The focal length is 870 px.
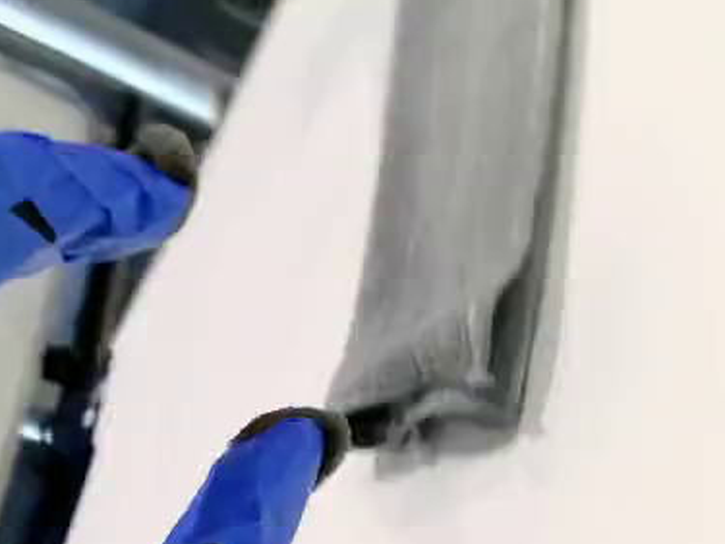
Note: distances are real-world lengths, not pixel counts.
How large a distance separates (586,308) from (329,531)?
0.143 m

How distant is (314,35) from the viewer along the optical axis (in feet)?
1.769

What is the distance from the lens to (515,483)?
0.251 meters

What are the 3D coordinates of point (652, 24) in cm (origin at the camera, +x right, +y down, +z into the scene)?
(8.8, -7.4, 27.1)

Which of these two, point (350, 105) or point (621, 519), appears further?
point (350, 105)

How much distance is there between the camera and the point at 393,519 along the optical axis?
0.974 ft

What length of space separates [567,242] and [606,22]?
0.076 m

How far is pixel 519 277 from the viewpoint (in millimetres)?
273

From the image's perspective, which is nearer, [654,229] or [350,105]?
[654,229]

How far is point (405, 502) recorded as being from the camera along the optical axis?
11.58 inches

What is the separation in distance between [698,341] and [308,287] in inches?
9.76

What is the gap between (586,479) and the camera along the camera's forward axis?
0.748 feet

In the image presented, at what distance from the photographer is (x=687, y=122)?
0.245 metres

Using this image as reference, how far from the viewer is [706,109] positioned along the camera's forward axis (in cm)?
24.0

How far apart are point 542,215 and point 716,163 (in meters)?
0.062

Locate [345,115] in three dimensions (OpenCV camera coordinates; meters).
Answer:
(-0.009, -0.080, 0.456)

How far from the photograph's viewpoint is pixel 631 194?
0.839 feet

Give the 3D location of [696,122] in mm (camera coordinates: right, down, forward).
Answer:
(91, -40, 241)

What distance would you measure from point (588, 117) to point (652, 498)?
130 millimetres

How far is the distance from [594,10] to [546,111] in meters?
0.039
